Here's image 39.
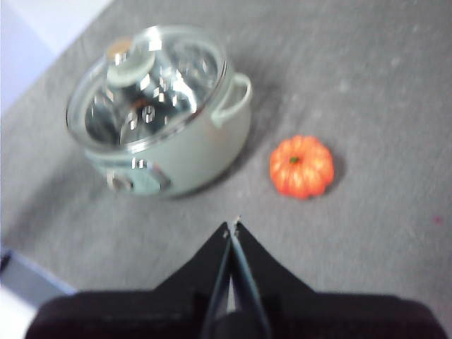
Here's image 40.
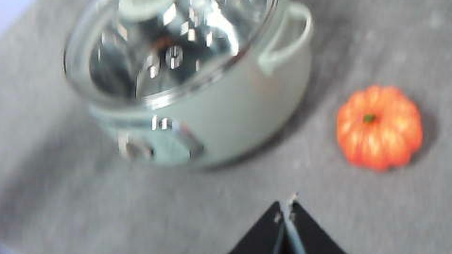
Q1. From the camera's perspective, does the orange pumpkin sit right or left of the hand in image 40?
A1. Right.

